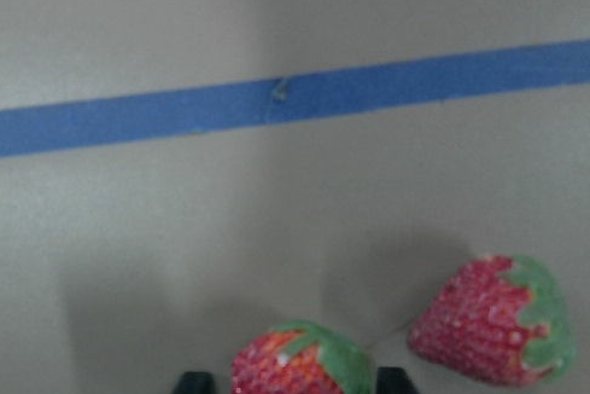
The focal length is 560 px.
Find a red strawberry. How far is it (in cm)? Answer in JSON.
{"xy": [496, 325], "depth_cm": 12.5}
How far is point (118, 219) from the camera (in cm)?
13.1
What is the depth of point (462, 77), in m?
0.13
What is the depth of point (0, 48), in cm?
11.6
